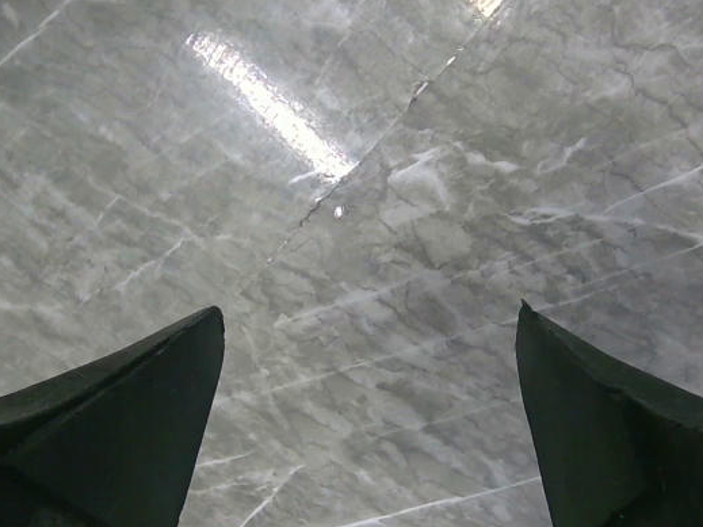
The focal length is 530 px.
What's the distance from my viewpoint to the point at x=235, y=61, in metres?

0.205

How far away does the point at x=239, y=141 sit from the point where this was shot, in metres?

0.214

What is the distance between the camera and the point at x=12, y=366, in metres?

0.289

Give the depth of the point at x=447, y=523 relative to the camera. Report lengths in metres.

0.245

